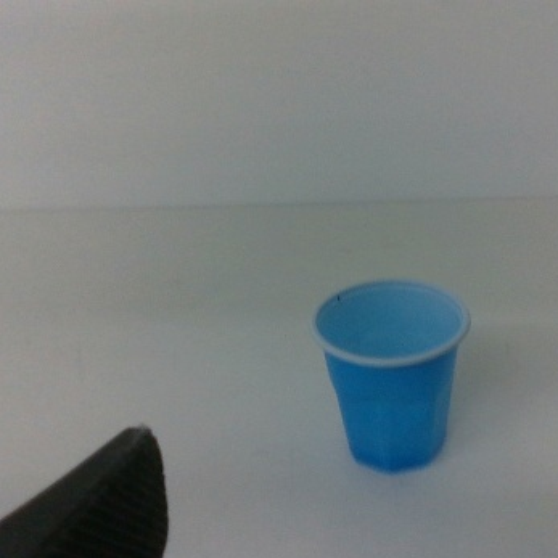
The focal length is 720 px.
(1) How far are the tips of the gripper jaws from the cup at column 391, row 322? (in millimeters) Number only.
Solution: 237
